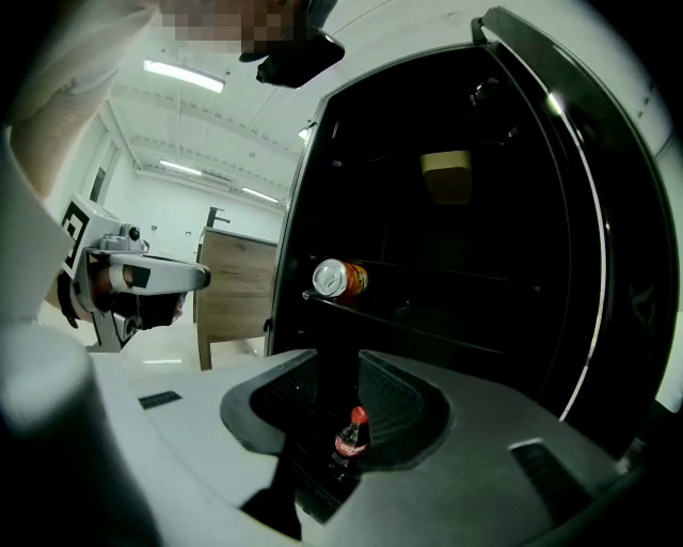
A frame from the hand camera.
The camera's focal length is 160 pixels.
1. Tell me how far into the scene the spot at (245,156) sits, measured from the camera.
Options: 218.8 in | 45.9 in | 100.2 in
100.2 in
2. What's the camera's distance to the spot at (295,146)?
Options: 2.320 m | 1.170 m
2.320 m
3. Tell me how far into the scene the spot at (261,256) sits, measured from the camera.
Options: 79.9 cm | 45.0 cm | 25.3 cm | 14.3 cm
79.9 cm
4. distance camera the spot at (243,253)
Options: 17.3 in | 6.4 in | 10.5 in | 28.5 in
28.5 in
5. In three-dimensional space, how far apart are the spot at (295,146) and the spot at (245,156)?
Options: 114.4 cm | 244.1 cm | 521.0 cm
114.4 cm
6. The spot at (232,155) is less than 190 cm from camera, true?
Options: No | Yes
No
